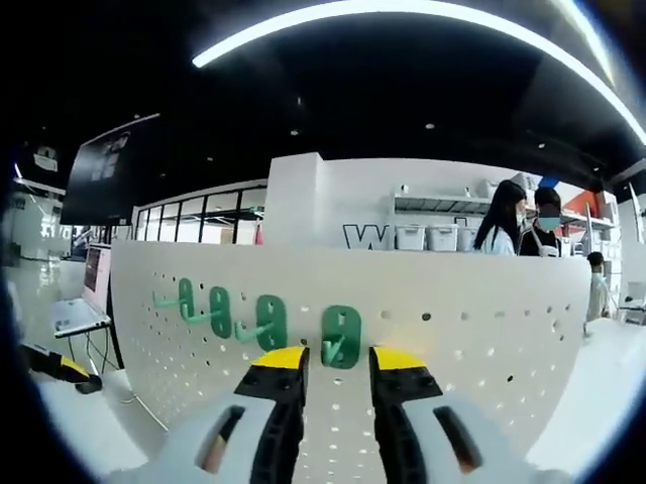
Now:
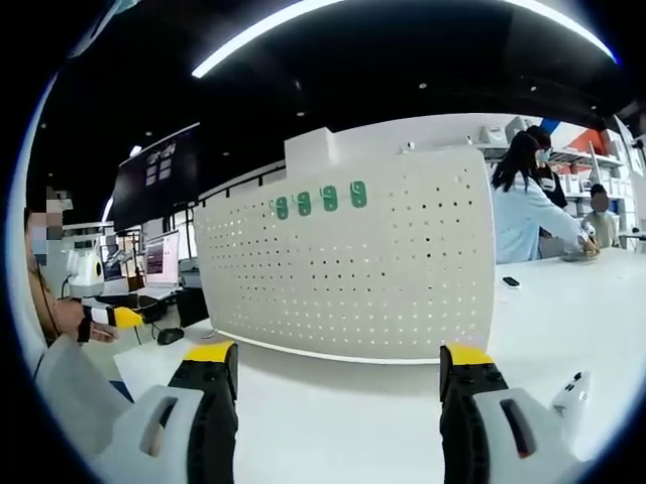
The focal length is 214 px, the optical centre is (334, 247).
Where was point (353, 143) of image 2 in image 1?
[345, 175]
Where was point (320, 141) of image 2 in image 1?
[309, 167]
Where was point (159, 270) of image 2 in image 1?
[93, 288]
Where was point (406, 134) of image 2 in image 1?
[401, 175]
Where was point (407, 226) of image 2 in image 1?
hidden
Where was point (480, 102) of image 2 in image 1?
[485, 153]
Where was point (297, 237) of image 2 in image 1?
[208, 365]
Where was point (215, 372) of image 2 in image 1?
on the gripper
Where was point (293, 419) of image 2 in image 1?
out of view
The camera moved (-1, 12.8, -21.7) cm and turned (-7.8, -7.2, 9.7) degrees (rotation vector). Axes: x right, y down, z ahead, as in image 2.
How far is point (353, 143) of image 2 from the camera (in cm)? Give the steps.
Same point in image 1: (345, 175)
Lens distortion: too large to triangulate
Depth ≈ 282.2 cm
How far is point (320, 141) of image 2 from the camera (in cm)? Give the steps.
Same point in image 1: (309, 167)
Lens distortion: too large to triangulate
Depth ≈ 280.9 cm
